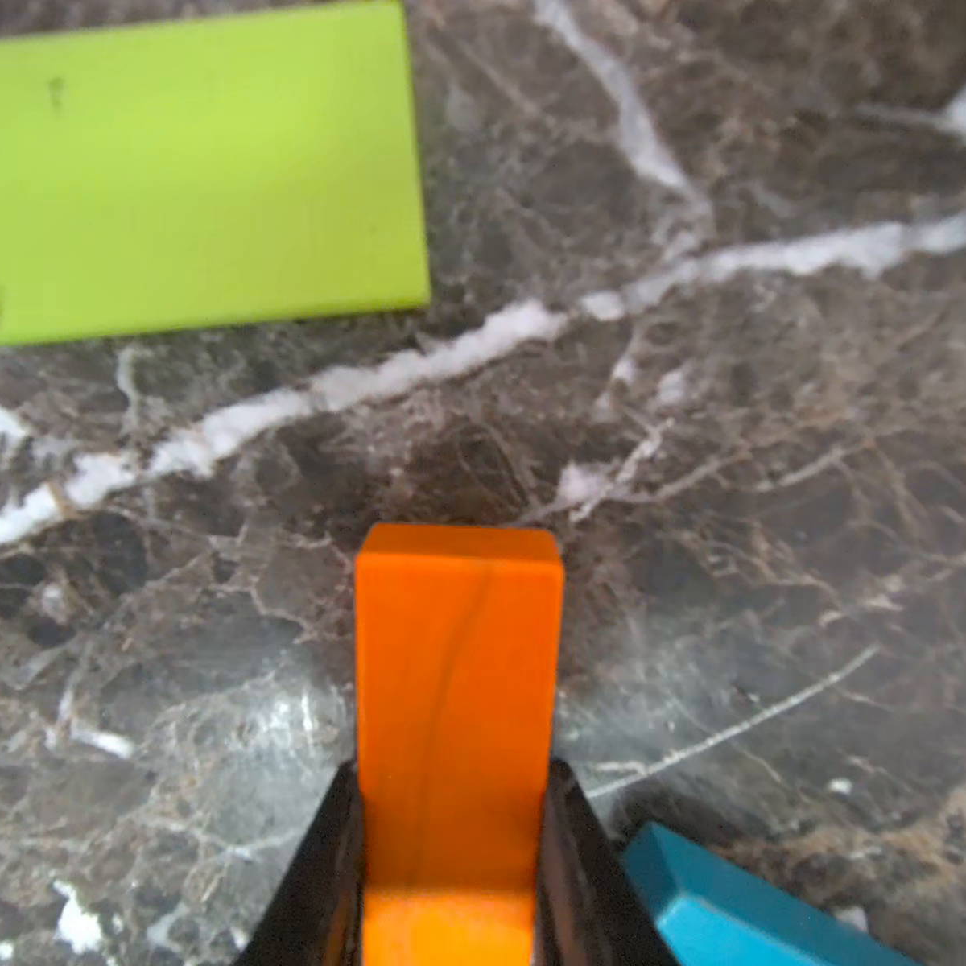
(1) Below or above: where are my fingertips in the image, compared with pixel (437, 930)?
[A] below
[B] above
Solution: [B]
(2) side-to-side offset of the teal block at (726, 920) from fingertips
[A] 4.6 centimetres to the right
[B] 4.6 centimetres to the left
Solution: [A]
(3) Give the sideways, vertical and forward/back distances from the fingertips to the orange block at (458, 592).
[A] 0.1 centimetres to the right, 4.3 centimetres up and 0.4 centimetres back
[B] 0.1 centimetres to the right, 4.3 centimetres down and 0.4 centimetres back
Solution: [A]
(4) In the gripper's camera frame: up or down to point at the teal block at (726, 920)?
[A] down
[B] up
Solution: [A]
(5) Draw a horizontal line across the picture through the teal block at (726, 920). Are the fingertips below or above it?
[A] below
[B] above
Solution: [B]
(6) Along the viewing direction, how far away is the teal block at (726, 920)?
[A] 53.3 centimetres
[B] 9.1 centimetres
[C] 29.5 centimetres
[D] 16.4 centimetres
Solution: [B]
